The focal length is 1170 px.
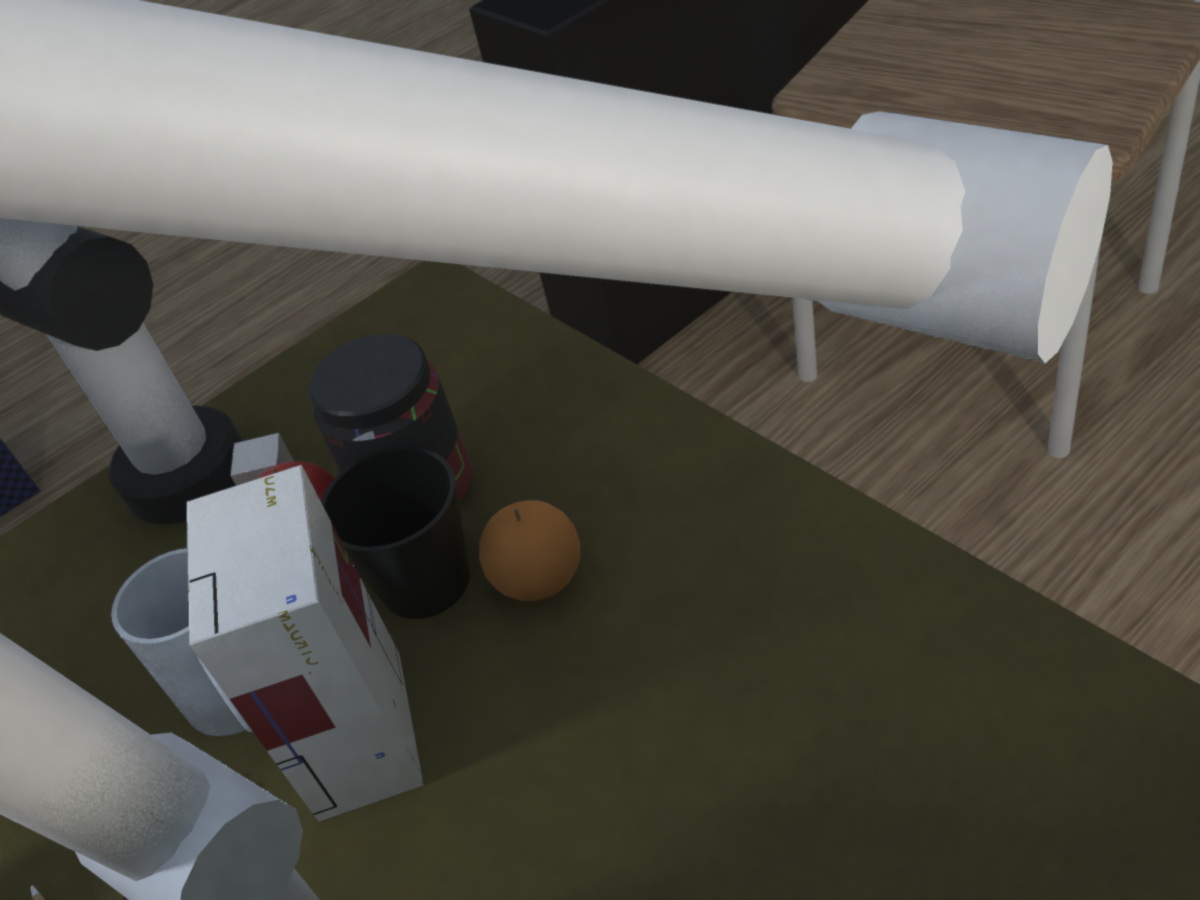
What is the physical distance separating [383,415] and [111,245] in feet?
0.64

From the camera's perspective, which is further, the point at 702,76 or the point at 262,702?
the point at 702,76

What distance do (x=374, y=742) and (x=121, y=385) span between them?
0.32m

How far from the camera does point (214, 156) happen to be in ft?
0.71

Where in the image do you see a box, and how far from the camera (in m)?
[299, 643], 0.542 m

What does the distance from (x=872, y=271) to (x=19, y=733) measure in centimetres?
27.1

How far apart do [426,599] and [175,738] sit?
0.27 m

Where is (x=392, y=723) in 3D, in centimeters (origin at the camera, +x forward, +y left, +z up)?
(61.1, 10.9, -14.3)

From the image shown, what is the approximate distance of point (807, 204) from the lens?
0.885 feet

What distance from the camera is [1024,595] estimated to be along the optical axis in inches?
26.04

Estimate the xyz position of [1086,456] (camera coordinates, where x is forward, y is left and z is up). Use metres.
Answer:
(1.572, -0.656, -0.009)

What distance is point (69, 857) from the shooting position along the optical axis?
65.3cm

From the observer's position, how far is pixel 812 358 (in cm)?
174.0

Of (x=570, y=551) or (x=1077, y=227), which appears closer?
(x=1077, y=227)

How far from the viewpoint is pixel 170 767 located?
40.2 cm

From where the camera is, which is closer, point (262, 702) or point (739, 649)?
point (262, 702)

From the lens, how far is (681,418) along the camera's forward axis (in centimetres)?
81.3

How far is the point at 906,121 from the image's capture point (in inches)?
12.22
